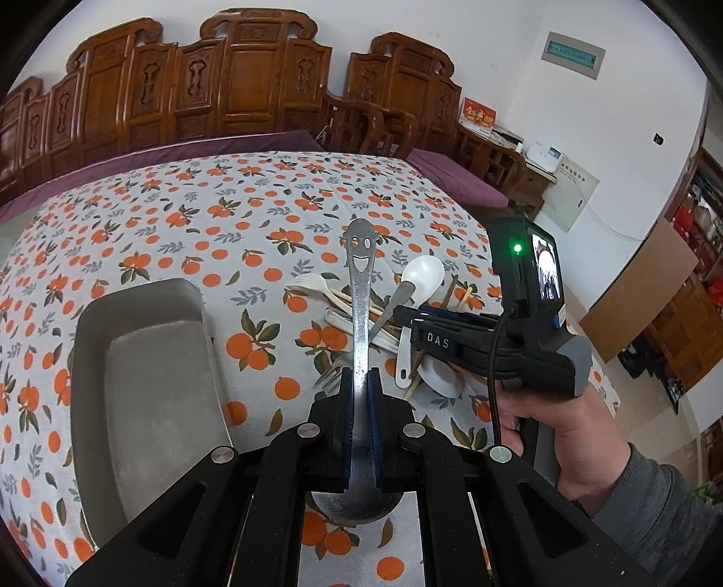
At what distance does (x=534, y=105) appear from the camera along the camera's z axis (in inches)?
49.39

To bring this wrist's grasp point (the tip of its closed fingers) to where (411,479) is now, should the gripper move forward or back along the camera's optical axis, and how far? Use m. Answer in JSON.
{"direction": "back", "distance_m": 0.065}

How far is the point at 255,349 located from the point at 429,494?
213 mm

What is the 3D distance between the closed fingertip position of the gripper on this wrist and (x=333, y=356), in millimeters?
123

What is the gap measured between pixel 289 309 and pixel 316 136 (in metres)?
1.088

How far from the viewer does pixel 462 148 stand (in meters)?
1.329

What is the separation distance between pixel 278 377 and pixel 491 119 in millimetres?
1935

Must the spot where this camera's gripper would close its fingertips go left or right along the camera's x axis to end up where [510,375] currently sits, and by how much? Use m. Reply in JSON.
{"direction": "right", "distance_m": 0.095}

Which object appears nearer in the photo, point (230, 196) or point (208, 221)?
point (208, 221)

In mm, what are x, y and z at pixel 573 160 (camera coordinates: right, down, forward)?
(1335, -927, 1179)

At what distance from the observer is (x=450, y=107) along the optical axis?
125.5cm

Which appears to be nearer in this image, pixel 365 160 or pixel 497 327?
pixel 497 327

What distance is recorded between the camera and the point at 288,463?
0.212 ft

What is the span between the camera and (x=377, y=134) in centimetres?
70.1

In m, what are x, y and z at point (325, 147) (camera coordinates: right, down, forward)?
(-0.145, -0.649, 0.993)

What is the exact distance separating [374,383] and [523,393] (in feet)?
0.417

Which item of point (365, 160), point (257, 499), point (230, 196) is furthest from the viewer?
point (365, 160)

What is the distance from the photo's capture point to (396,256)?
0.380m

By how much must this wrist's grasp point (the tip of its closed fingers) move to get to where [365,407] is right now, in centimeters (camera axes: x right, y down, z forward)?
(0.2, 0.6, -2.2)

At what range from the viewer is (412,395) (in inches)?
9.54

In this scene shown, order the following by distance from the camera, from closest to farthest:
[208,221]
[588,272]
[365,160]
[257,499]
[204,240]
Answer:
[257,499] → [204,240] → [208,221] → [365,160] → [588,272]

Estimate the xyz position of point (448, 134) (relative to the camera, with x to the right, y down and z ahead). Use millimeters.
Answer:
(511, -1013, 1342)

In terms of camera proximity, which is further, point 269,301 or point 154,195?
point 154,195

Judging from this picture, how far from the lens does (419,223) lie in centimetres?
46.7

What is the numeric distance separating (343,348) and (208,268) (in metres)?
0.180

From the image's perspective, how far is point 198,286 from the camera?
26.3 cm

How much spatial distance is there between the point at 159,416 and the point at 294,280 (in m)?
0.195
